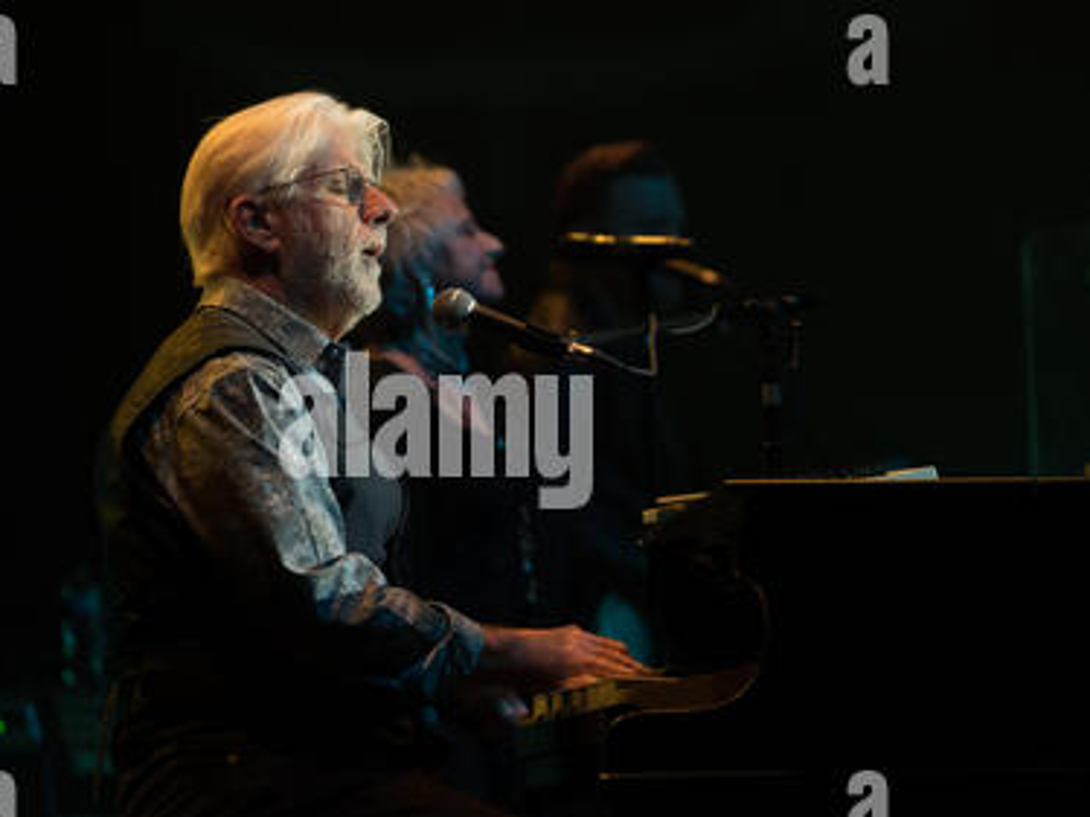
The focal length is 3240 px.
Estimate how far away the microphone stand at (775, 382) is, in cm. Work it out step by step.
Edge pixels: (767, 296), (784, 469)
True span ≈ 33.8 cm
Span in pixels = √((784 - 767)² + (469 - 296)²) = 174 px
Distance = focal length · true span / span in pixels = 3240 · 33.8 / 174 = 629.4 cm
